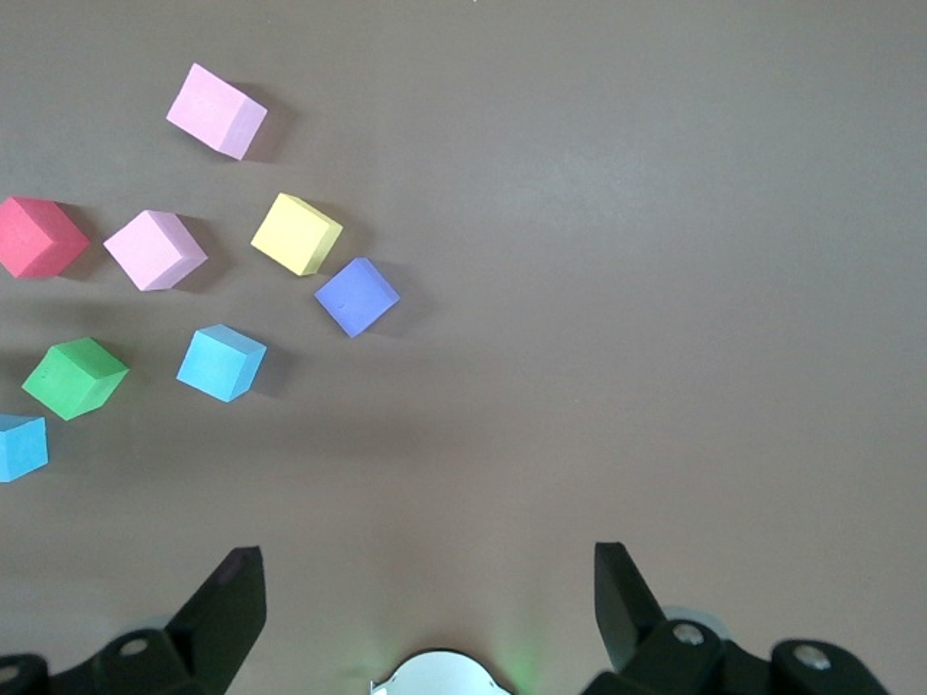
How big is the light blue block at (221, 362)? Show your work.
Physical span ~ 7.5 cm
Opposite edges: (189, 347), (253, 377)
Span in pixels = sqrt((253 - 189)**2 + (377 - 347)**2) = 71 px
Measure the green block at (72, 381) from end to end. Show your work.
Physical span ~ 8.3 cm
Opposite edges: (52, 409), (99, 346)
Span in pixels = sqrt((99 - 52)**2 + (409 - 346)**2) = 79 px
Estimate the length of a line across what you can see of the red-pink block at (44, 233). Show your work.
Physical span ~ 8.2 cm
Opposite edges: (44, 200), (44, 275)
Span in pixels = 275 - 200 = 75 px
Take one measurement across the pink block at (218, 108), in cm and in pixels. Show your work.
Physical span ~ 6.2 cm
Opposite edges: (199, 140), (232, 87)
Span in pixels = sqrt((232 - 199)**2 + (140 - 87)**2) = 62 px
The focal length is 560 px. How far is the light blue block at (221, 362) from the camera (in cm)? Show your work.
Depth = focal length * physical span / span in pixels = 560 * 7.5 / 71 = 59.2 cm
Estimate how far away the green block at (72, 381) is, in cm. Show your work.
Depth = focal length * physical span / span in pixels = 560 * 8.3 / 79 = 58.8 cm
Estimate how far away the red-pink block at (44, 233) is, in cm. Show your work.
Depth = focal length * physical span / span in pixels = 560 * 8.2 / 75 = 61.2 cm
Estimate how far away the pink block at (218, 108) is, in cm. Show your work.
Depth = focal length * physical span / span in pixels = 560 * 6.2 / 62 = 56.0 cm
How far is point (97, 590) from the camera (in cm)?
71.6
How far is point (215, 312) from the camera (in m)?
0.651
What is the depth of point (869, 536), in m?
0.675
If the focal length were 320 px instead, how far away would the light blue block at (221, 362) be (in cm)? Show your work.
Depth = focal length * physical span / span in pixels = 320 * 7.5 / 71 = 33.8 cm
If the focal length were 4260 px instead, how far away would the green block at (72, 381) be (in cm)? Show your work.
Depth = focal length * physical span / span in pixels = 4260 * 8.3 / 79 = 447.6 cm
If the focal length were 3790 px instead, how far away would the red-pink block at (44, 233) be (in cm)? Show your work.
Depth = focal length * physical span / span in pixels = 3790 * 8.2 / 75 = 414.4 cm
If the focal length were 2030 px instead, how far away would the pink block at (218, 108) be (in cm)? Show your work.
Depth = focal length * physical span / span in pixels = 2030 * 6.2 / 62 = 203.0 cm
